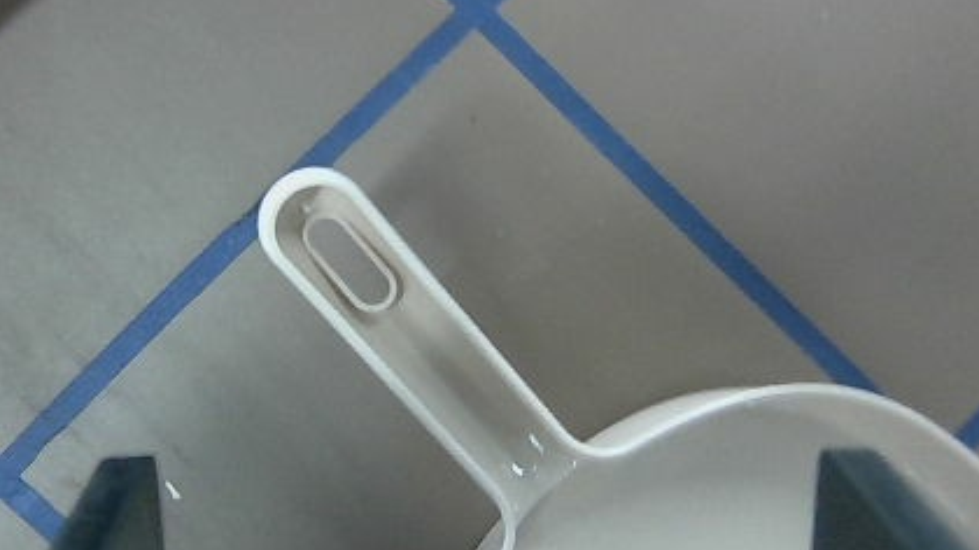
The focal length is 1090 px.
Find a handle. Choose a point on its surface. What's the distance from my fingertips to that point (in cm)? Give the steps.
Where the fingertips would meet: at (485, 462), depth: about 15.9 cm
Handle: at (325, 234), depth: about 39.1 cm
Ahead = object depth - fingertip depth = 39.1 - 15.9 = 23.2 cm
Right of the fingertips: about -4.1 cm
Down from the fingertips: about -2.6 cm
Straight-line distance = sqrt(ahead^2 + right^2 + down^2) = sqrt(23.2^2 + (-4.1)^2 + (-2.6)^2) = 23.7 cm
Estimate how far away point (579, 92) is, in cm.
39.5
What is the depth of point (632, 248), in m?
0.394
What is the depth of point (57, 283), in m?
0.387
